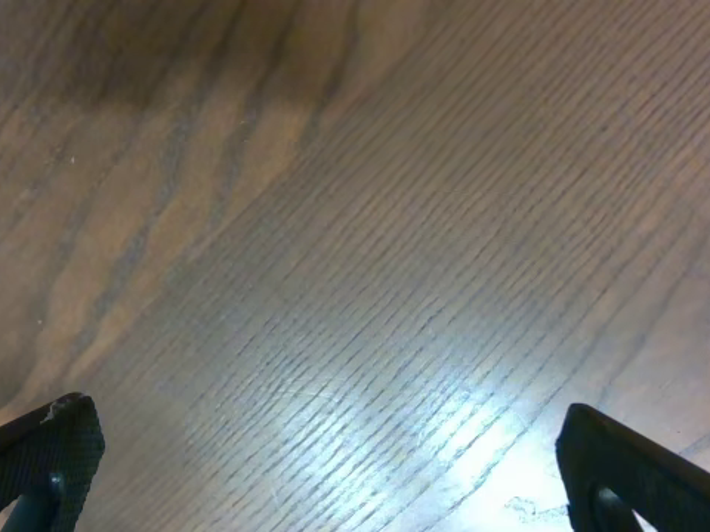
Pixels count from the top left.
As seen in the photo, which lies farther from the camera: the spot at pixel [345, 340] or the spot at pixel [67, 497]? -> Of the spot at pixel [345, 340] and the spot at pixel [67, 497], the one farther from the camera is the spot at pixel [345, 340].
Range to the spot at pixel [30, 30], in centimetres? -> The range from the camera to the spot at pixel [30, 30] is 17 cm.
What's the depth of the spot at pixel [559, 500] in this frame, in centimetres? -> The spot at pixel [559, 500] sits 23 cm from the camera.
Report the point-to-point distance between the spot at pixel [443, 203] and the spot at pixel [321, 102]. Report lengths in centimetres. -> The distance of the spot at pixel [443, 203] from the spot at pixel [321, 102] is about 6 cm.
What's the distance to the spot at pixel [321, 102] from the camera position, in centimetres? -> The distance from the camera to the spot at pixel [321, 102] is 18 cm.
